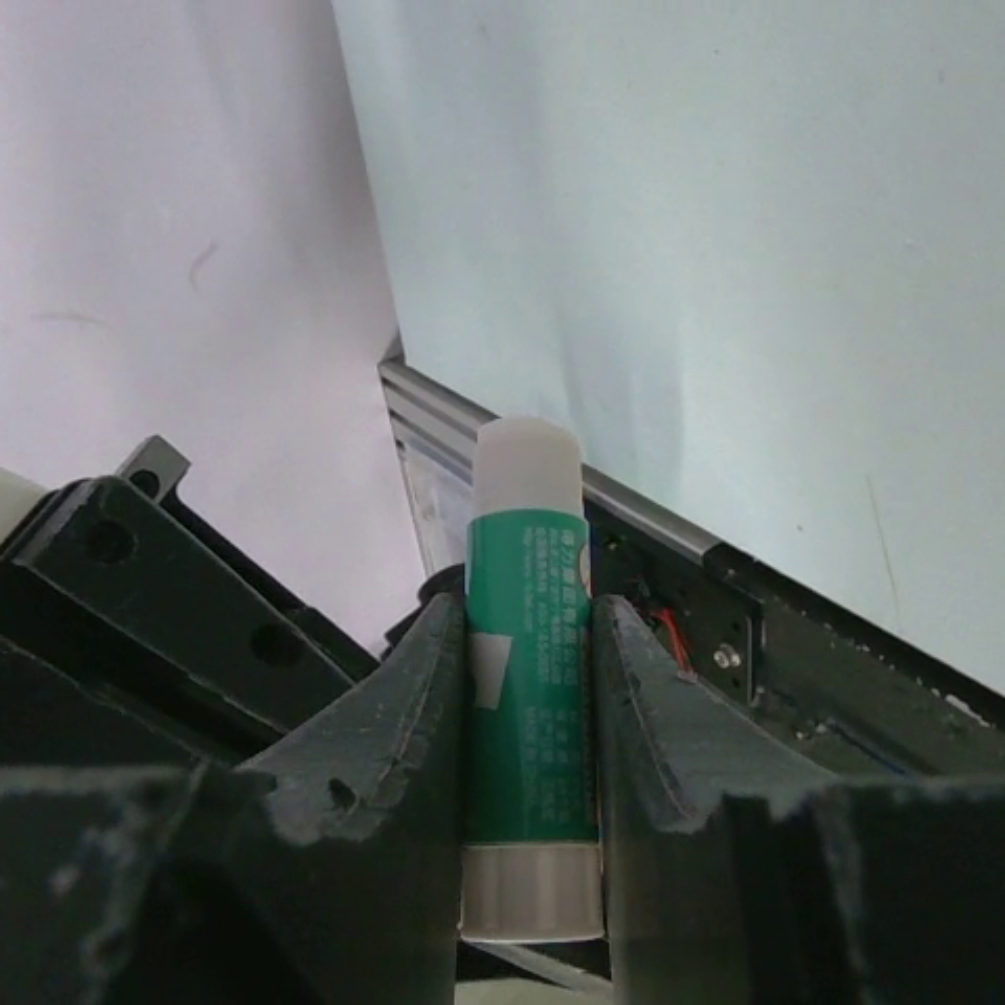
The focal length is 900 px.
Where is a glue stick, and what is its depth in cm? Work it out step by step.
Position in the image: (530, 503)
Edge pixels: (532, 419), (532, 941)
Span in the image = 941 - 419 = 522 px
True span: about 7.6 cm
Distance = focal length * true span / span in the image = 900 * 7.6 / 522 = 13.1 cm
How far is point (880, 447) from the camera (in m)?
0.357
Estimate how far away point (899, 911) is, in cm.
3.4
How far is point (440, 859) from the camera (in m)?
0.096
